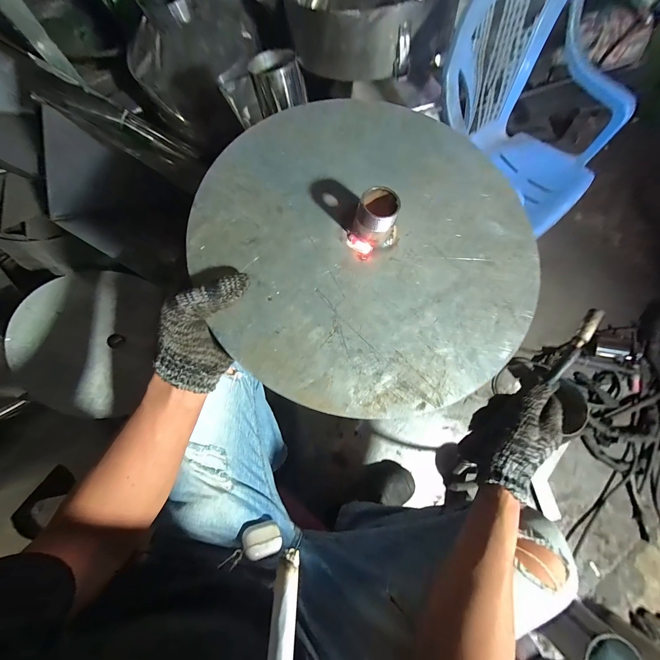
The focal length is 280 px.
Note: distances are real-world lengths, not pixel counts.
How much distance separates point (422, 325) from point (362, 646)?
446mm

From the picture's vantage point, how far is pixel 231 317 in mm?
283

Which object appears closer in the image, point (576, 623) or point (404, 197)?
point (404, 197)

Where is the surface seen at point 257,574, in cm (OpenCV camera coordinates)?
(-10.5, 35.6, 41.0)

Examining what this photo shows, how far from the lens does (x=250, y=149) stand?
1.089ft

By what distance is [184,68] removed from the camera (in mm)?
824

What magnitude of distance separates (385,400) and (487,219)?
0.810 feet

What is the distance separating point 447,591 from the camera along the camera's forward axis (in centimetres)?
36.0

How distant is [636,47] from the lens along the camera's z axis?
1.067 m

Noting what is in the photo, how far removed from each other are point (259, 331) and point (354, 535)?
422 millimetres

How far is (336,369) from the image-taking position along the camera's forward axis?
27.9cm

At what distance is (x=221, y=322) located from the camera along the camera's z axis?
0.924 feet

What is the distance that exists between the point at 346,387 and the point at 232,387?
0.270 meters

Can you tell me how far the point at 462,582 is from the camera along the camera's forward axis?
351 mm

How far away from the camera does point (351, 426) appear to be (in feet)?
2.775

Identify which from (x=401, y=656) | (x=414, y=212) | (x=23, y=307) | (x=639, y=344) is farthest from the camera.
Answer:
(x=639, y=344)

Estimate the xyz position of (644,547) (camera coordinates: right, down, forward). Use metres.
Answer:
(0.823, 0.567, 0.736)

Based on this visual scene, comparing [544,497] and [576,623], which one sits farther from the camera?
[544,497]

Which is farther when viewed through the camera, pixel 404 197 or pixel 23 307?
pixel 23 307

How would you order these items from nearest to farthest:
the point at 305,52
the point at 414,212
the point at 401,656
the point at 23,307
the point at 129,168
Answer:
the point at 414,212, the point at 401,656, the point at 129,168, the point at 23,307, the point at 305,52

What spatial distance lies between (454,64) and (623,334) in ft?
2.991

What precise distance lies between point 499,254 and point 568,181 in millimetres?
763

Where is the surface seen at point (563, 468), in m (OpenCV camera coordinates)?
(0.658, 0.391, 0.795)
